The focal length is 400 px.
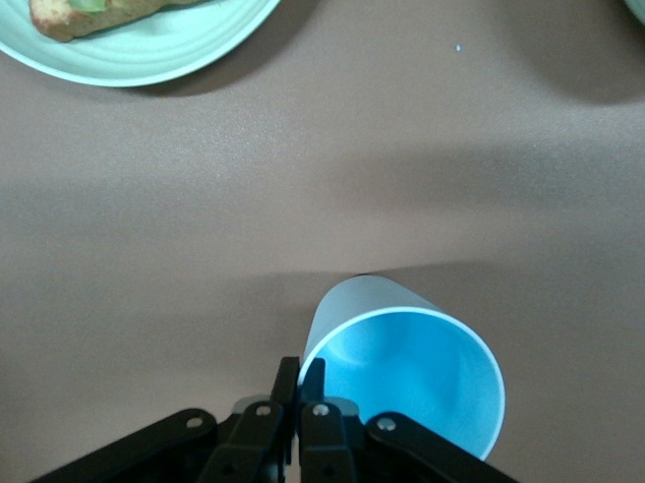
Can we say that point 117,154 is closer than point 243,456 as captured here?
No

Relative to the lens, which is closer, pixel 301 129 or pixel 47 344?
pixel 301 129

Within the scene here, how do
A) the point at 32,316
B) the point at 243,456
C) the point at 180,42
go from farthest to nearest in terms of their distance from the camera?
1. the point at 32,316
2. the point at 180,42
3. the point at 243,456

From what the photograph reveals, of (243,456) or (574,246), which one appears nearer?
(243,456)

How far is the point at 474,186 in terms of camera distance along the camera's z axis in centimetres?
20.2

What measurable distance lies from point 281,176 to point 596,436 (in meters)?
0.234

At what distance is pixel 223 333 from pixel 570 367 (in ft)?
0.650

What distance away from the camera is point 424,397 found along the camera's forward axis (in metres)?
0.183

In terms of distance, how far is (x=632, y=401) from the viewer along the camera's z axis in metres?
0.218

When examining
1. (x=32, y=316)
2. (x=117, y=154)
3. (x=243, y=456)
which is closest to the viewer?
(x=243, y=456)

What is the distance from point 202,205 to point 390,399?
142mm

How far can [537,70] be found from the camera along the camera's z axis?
0.617ft

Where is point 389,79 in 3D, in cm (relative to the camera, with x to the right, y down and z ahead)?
(3.3, -8.0, 19.5)

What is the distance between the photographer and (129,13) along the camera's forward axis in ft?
0.603

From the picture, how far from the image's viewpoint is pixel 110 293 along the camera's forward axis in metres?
0.231

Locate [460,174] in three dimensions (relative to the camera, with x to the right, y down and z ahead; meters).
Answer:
(0.071, -0.034, 0.201)

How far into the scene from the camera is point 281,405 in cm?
12.3

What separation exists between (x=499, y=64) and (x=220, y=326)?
0.202 m

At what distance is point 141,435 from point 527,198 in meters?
0.196

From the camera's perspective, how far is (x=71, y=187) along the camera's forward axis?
0.220 metres

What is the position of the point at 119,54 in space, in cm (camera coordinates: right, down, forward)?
(-10.0, -9.2, 19.5)

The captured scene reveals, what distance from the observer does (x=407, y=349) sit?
0.692 feet

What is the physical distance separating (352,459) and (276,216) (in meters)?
0.143
